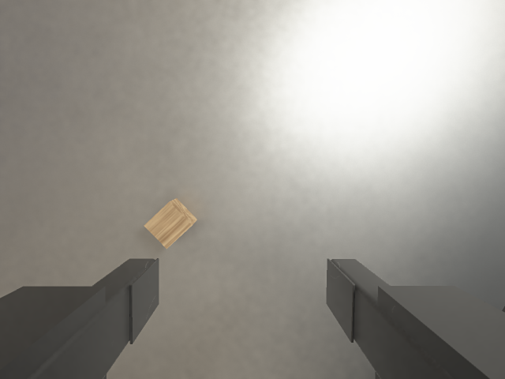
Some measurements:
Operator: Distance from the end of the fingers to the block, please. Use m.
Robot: Measured from the fingertips, the block is 0.12 m away.
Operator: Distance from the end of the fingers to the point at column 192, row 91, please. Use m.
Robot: Measured from the fingertips, the point at column 192, row 91 is 0.18 m away.
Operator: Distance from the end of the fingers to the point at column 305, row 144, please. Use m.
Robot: Measured from the fingertips, the point at column 305, row 144 is 0.15 m away.
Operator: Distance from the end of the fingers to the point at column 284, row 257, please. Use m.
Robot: Measured from the fingertips, the point at column 284, row 257 is 0.13 m away.
